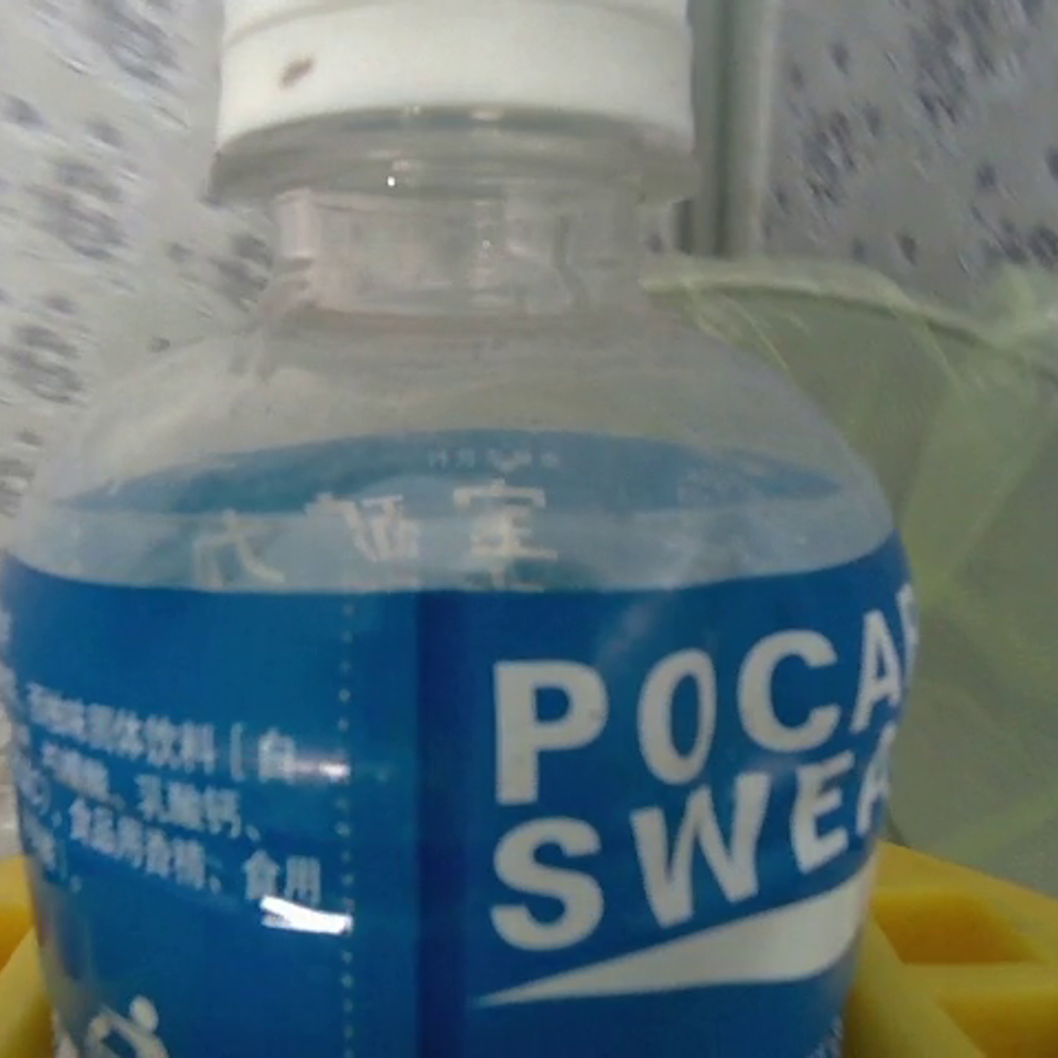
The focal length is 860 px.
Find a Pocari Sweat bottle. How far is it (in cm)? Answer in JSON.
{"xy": [457, 618], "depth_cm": 4.9}
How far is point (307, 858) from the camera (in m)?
0.049
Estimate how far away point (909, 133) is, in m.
0.353
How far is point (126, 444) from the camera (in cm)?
6.2
